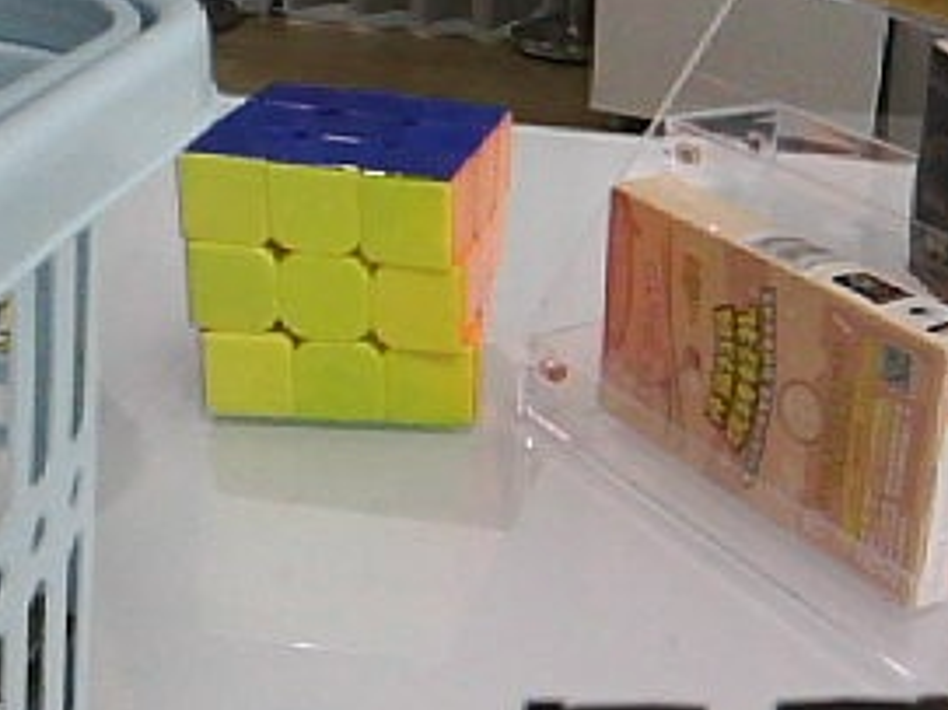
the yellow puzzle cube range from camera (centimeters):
54.9
